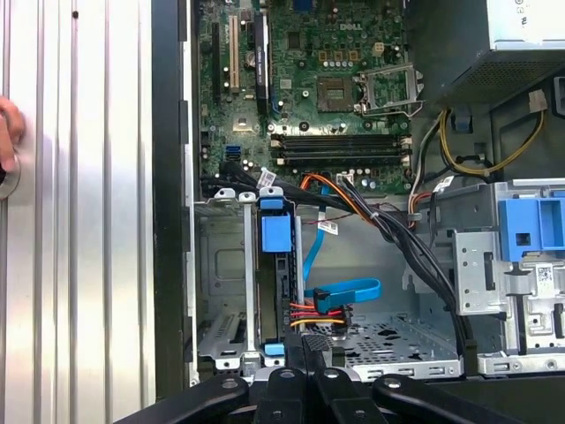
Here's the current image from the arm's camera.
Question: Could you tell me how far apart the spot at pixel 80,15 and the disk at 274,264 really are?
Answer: 40.9 cm

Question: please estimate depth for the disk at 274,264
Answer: 26.2 cm

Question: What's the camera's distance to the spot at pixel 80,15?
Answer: 42.7 cm

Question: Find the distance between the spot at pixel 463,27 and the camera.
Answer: 30.8 cm

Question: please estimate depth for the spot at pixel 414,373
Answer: 24.4 cm

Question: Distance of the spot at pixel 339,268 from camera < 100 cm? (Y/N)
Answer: Y

